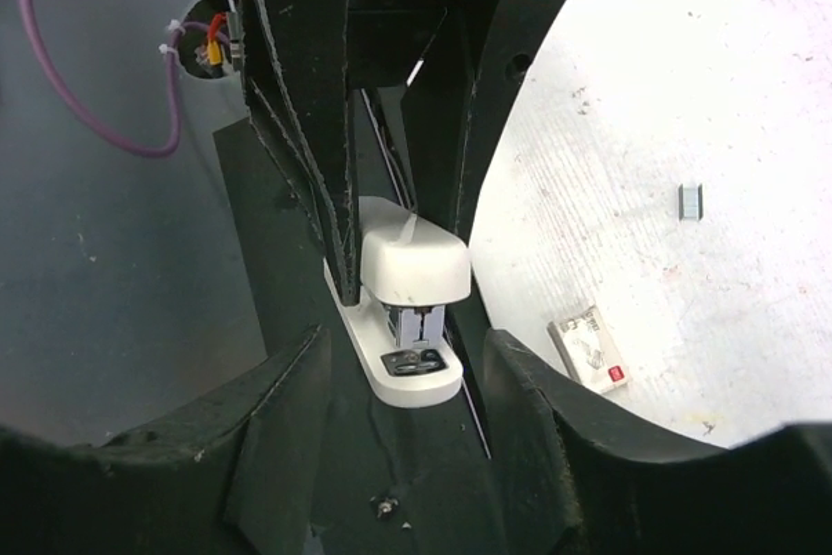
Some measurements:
[request] How far back from the lens is the stapler at 414,264?
[reply] Around 150 millimeters.
[request] Which way should the end effector shift to line up with the small white box at 582,340, left or right?
[reply] Right.
[request] How far apart sideways are the gripper tips and the stapler at 414,264, and in what direction?
[reply] 2 millimeters right.
